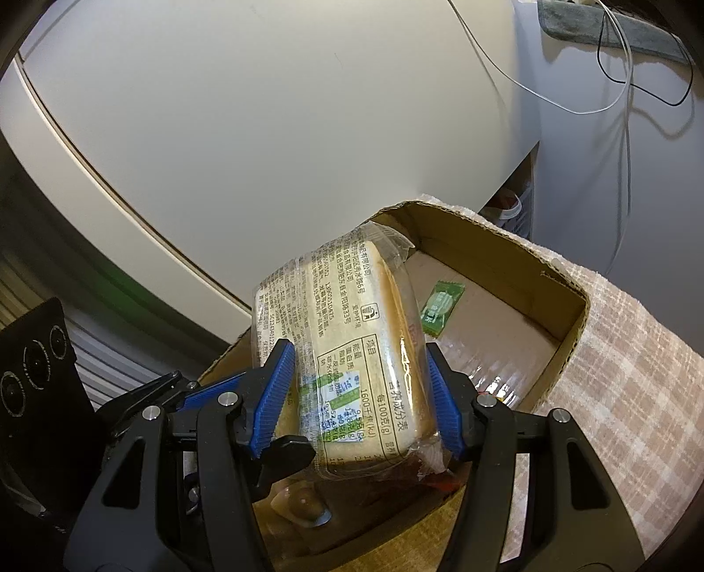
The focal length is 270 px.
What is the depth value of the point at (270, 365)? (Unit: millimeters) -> Roughly 97 millimeters
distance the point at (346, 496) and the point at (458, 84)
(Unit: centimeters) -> Roughly 43.3 centimeters
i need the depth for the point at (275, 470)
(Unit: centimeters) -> Roughly 8.0 centimeters
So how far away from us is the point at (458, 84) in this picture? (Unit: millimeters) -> Roughly 258 millimeters
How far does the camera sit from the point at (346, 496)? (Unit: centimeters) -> Roughly 14.3 centimeters
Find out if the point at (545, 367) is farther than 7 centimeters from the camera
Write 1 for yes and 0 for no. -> 1
